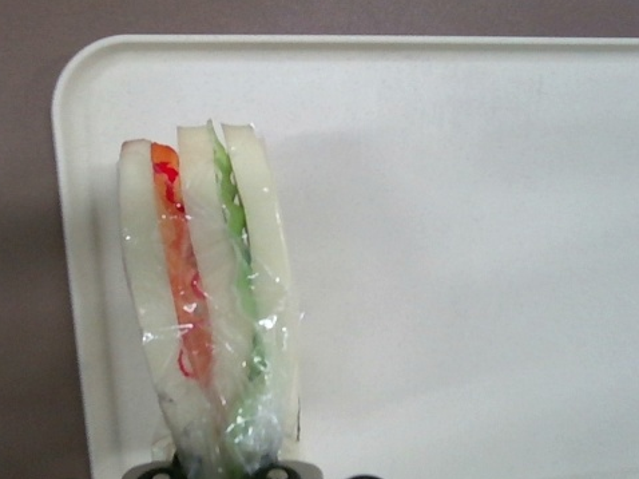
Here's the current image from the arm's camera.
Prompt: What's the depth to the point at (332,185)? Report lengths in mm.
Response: It's about 258 mm away.

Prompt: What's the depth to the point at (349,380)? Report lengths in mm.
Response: It's about 277 mm away.

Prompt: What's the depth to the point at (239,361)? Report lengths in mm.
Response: It's about 120 mm away.

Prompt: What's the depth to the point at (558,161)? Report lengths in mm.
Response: It's about 279 mm away.

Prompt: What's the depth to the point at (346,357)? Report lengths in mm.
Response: It's about 275 mm away.

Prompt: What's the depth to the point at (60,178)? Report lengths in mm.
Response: It's about 230 mm away.

